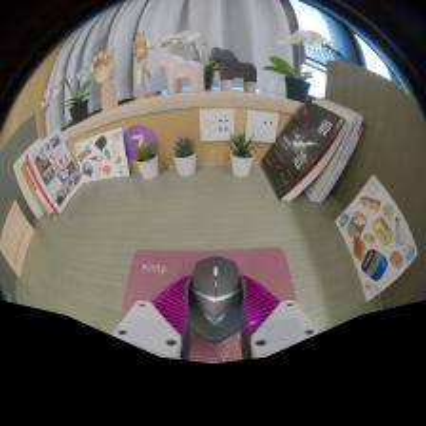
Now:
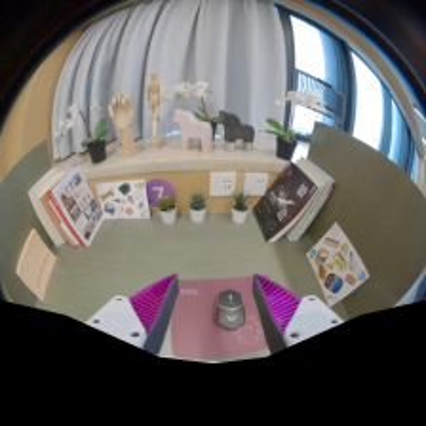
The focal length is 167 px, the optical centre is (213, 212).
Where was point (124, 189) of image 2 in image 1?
[101, 143]
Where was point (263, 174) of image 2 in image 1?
[271, 113]
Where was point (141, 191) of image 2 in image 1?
[118, 142]
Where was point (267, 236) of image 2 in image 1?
[280, 194]
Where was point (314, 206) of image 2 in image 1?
[343, 151]
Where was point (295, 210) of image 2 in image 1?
[319, 152]
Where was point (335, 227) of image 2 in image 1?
[373, 181]
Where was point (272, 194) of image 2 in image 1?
[285, 139]
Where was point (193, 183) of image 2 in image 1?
[178, 126]
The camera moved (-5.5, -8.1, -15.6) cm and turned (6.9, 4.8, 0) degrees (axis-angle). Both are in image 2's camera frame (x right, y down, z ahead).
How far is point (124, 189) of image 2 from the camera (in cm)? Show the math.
Match in image 1: (101, 143)
Lens distortion: too large to triangulate
Estimated depth ≈ 53.6 cm
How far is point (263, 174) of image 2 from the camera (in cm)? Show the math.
Match in image 1: (271, 113)
Lens distortion: too large to triangulate
Estimated depth ≈ 56.7 cm
